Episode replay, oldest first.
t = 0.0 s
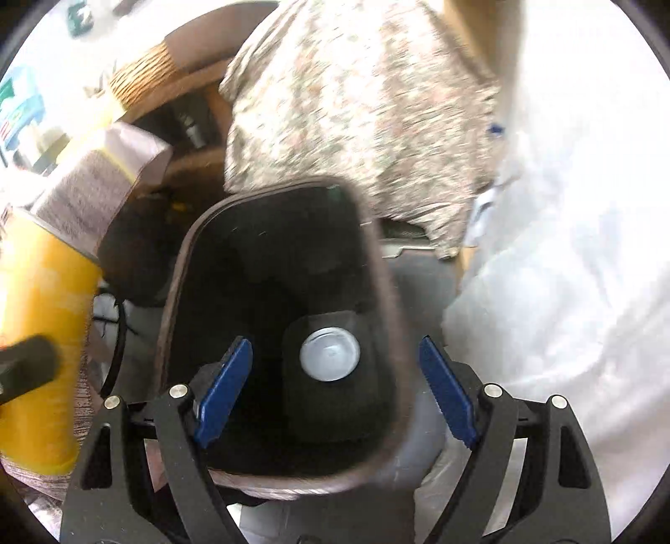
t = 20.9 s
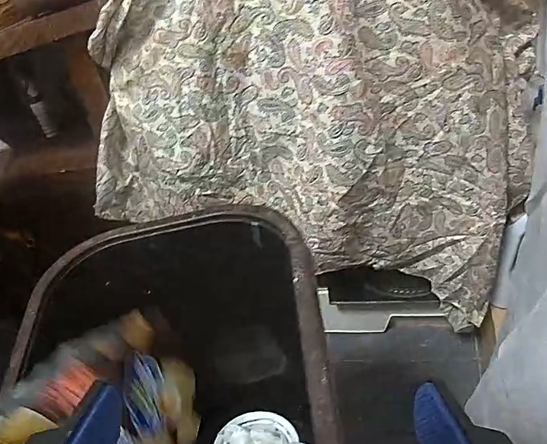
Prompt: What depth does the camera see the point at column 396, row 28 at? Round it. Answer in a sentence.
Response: I'd say 50 cm.

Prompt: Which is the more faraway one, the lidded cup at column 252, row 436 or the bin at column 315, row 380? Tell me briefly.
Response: The lidded cup, by depth.

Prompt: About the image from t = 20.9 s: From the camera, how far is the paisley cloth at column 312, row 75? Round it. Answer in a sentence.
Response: That's 54 cm.

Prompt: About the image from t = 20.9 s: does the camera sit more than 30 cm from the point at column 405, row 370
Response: yes

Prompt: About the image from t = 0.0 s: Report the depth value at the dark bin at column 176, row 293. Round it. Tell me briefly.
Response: Around 22 cm.

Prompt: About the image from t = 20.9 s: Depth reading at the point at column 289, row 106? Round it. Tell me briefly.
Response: 57 cm from the camera.

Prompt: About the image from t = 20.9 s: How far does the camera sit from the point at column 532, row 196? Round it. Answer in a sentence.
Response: The point at column 532, row 196 sits about 39 cm away.

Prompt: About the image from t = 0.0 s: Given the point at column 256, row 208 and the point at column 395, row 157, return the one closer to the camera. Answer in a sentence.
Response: The point at column 256, row 208 is closer.

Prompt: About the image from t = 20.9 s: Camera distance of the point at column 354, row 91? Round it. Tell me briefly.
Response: Close to 53 cm.

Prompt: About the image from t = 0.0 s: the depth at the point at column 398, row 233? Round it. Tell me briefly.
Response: Roughly 77 cm from the viewpoint.

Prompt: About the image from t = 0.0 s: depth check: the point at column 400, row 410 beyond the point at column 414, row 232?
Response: no

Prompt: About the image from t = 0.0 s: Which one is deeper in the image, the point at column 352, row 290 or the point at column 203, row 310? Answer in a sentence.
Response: I think the point at column 352, row 290.

